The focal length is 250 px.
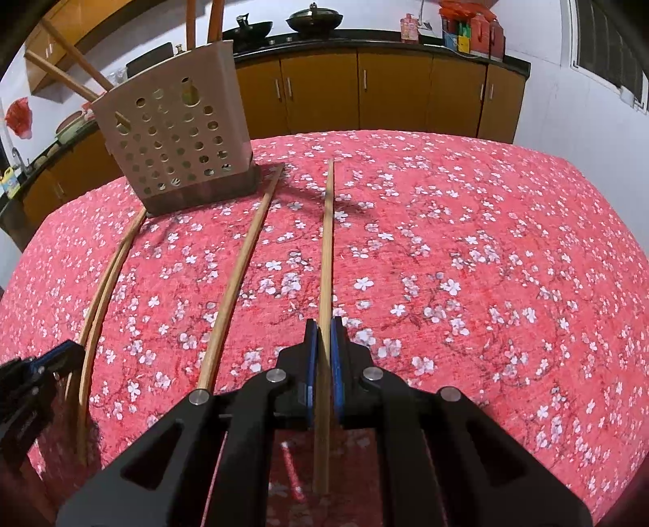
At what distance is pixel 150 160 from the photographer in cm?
17.2

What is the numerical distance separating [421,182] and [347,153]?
91mm

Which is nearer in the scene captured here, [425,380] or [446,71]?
[425,380]

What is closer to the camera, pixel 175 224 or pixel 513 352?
pixel 513 352

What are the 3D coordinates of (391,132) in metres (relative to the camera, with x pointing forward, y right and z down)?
(0.302, 0.092, -0.179)

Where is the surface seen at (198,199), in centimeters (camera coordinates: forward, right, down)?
(21.5, -12.1, -6.2)

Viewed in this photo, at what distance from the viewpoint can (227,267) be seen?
0.16 metres

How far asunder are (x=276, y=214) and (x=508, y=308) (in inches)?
7.26

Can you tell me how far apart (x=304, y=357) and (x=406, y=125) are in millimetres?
1482

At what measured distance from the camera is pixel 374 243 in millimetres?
169

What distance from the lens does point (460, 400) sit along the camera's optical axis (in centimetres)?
5.8

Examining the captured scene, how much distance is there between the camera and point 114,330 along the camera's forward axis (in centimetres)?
13.3

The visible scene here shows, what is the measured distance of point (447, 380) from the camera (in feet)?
0.35

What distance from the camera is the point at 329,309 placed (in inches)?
5.42

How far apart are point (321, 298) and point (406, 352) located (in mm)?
56

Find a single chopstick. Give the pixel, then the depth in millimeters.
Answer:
(327, 243), 171 millimeters

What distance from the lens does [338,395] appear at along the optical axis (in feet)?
0.23

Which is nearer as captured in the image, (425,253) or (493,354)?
(493,354)
